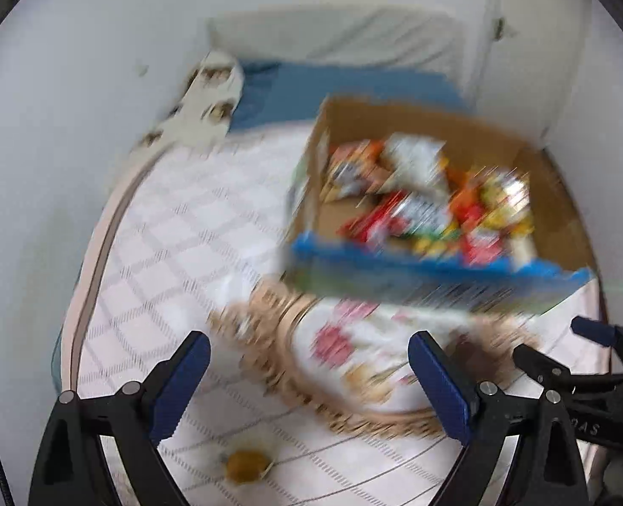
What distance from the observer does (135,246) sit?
0.941 ft

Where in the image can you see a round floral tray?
[263, 353]

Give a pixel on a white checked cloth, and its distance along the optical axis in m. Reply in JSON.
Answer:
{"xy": [187, 234], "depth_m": 0.294}

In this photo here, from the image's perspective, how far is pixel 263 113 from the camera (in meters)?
1.116

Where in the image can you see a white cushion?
(331,34)

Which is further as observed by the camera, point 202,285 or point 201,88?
point 201,88

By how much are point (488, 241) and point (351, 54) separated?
5.181 feet

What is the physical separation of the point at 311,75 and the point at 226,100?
51.3cm

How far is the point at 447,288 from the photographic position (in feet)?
0.650

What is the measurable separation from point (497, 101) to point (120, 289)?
7.734ft

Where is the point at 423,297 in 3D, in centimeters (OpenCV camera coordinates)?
(10.0, 3.9, 21.7)

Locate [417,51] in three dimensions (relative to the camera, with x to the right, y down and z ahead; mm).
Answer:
(665, -1278, 1200)

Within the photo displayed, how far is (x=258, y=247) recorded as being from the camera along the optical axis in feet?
0.931

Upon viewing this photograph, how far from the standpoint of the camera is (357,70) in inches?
51.08

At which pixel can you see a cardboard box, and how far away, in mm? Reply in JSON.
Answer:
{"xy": [434, 268], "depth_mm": 177}

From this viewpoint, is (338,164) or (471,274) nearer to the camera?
(471,274)

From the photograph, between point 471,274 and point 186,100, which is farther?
point 186,100

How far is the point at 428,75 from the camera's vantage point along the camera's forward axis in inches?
49.68

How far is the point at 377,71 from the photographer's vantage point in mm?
1284

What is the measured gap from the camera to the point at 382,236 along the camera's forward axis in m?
0.291

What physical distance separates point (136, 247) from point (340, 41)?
1.623 m
